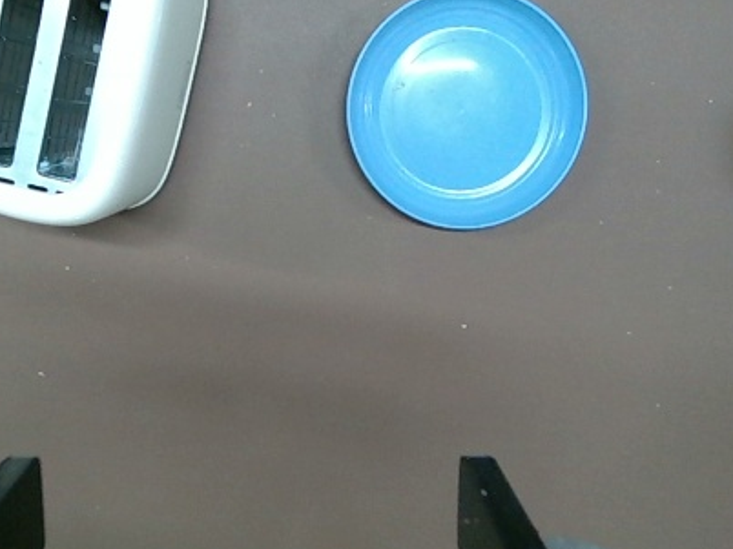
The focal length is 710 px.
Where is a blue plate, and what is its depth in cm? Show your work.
Position in the image: (467, 88)
Opposite edges: (347, 107), (586, 107)
Apparent size = 586 − 347 = 239 px
Real size ≈ 19.6 cm
Depth = focal length × real size ÷ apparent size = 710 × 19.6 ÷ 239 = 58.2 cm
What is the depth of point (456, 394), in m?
0.63
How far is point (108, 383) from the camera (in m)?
0.63
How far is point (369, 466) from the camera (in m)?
0.64
